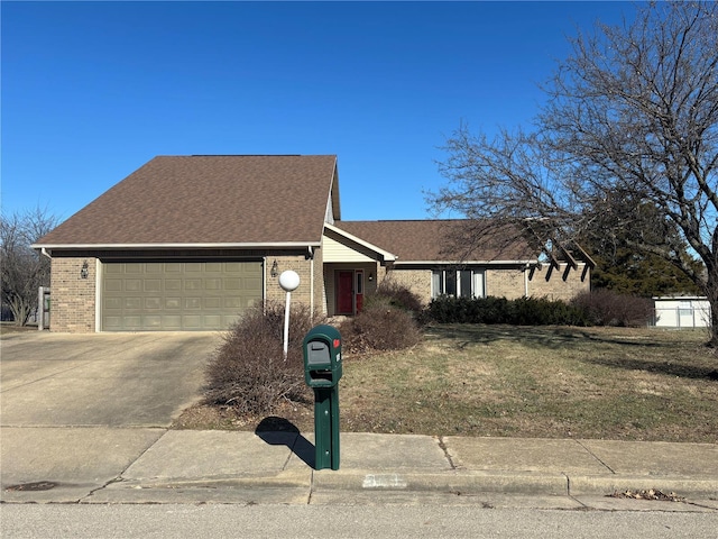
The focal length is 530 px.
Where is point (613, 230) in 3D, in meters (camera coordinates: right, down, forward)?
(5.66, -0.86, 11.88)

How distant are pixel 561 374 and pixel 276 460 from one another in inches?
242

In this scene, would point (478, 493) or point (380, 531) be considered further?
point (478, 493)

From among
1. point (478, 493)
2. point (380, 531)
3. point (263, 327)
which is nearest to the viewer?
point (380, 531)

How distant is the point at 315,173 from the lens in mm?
20125

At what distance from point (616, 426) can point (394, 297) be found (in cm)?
1094

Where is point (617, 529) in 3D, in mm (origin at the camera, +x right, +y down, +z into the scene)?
(2007, 2015, 4141)

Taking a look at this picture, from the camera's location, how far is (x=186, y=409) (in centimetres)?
730

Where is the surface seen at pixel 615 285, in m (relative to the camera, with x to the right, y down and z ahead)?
(14.40, 0.91, 29.97)

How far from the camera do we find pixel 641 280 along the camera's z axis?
30031 millimetres

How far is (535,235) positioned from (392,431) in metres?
8.18

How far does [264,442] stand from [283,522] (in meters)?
1.86

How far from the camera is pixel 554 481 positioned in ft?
16.0

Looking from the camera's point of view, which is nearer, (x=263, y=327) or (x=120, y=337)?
(x=263, y=327)

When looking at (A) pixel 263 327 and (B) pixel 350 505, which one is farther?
(A) pixel 263 327

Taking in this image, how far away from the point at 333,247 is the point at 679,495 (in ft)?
48.9

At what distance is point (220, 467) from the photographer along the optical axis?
17.2 feet

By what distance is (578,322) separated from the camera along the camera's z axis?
66.2 ft

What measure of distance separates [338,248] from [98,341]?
8.51 meters

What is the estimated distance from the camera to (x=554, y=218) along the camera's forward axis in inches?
488

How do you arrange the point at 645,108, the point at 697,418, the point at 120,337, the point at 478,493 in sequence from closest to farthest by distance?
the point at 478,493 < the point at 697,418 < the point at 645,108 < the point at 120,337

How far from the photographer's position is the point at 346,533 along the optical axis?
4000 millimetres

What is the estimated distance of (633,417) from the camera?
6.98 meters
